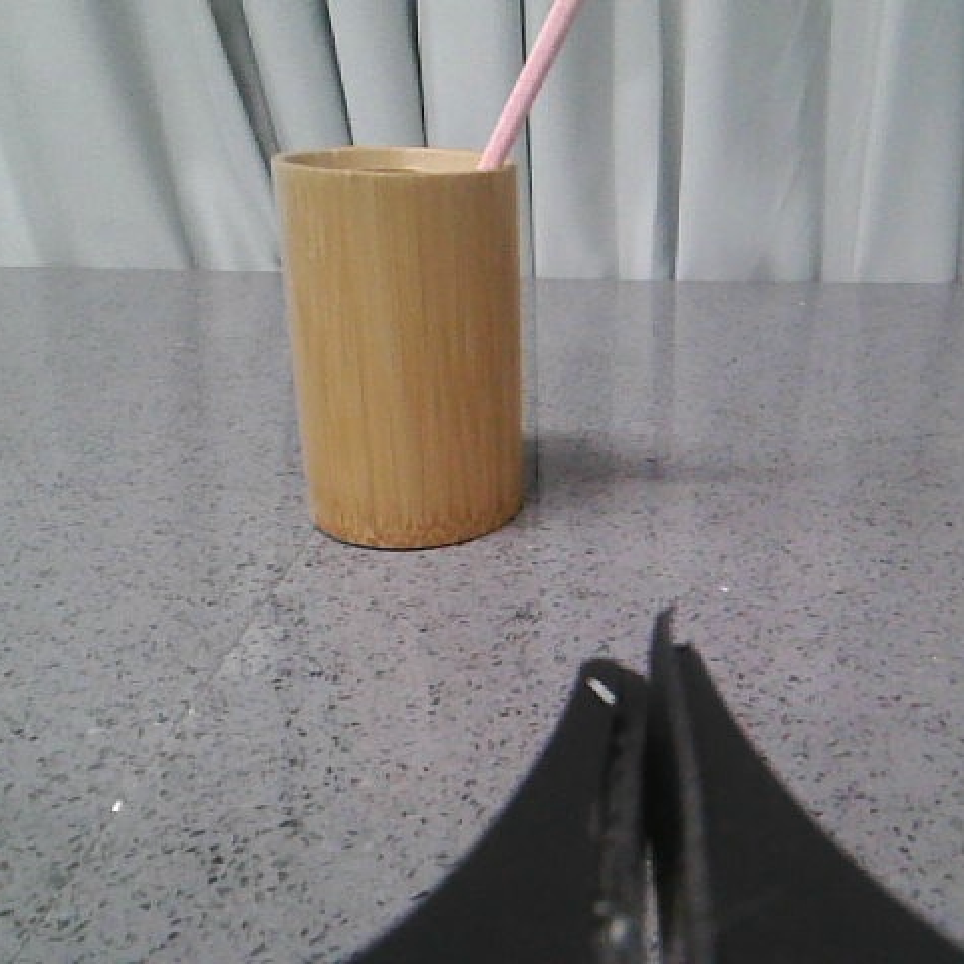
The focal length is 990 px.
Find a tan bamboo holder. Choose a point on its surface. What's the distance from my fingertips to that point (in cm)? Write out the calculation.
Where the fingertips would meet: at (649, 730), depth ≈ 11.7 cm
Tan bamboo holder: at (404, 348), depth ≈ 32.5 cm
Ahead = object depth - fingertip depth = 32.5 - 11.7 = 20.8 cm
Right of the fingertips ≈ -7.5 cm
Down from the fingertips ≈ -6.8 cm
Distance = √(ahead² + right² + down²) = √(20.8² + (-7.5)² + (-6.8)²) = 23.1 cm
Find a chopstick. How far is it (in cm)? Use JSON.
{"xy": [533, 85], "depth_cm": 32.1}
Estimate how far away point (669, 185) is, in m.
0.740
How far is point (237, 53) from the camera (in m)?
0.706
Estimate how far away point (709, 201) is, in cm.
73.5
